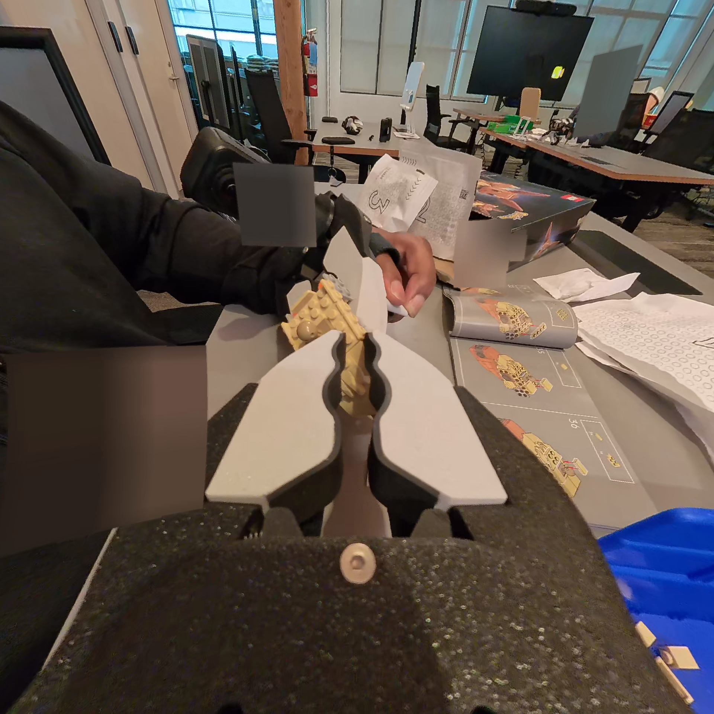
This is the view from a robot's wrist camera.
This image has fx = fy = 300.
Q: How far from the camera would you say the point at (183, 325) is?
A: 0.442 m
Q: In terms of depth, which comes first from the camera: the point at (139, 285) or the point at (653, 565)?
A: the point at (653, 565)
Q: Between the point at (425, 305) and the point at (290, 289), which is at greater depth?
A: the point at (425, 305)
Q: If I'm looking through this camera, how far away is the point at (228, 372)?
A: 0.286 m
